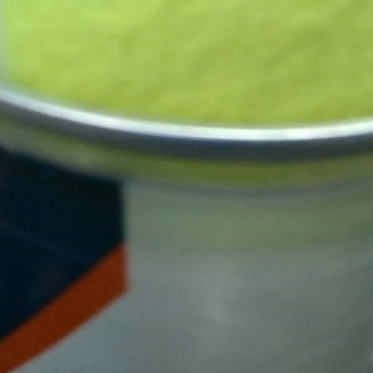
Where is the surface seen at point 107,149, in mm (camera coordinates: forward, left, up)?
(65, 8, 4)

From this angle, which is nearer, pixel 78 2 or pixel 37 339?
pixel 78 2

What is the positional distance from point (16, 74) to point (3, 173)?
0.011 meters

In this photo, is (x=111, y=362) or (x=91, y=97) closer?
(x=91, y=97)

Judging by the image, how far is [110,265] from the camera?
2.97 inches

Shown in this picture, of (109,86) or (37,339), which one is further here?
(37,339)

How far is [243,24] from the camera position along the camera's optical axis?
0.206ft

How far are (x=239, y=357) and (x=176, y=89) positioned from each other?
4.5 cm

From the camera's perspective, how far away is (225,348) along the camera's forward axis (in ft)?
0.294

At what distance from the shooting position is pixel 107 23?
0.207 feet

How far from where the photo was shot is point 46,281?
3.12 inches

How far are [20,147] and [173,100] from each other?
0.057 feet

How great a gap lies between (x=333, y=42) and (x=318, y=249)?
29 millimetres

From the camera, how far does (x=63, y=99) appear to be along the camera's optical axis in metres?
0.066

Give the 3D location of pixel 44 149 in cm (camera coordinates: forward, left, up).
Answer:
(6.7, 1.5, 0.4)

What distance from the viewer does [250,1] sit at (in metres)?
0.062

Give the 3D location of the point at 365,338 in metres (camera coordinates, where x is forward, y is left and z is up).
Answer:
(0.103, -0.029, -0.024)

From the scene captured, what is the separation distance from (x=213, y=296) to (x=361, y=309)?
2.9 centimetres

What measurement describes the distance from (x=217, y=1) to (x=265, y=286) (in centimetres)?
3.8

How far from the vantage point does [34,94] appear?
6.6 cm

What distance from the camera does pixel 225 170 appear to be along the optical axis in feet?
0.219
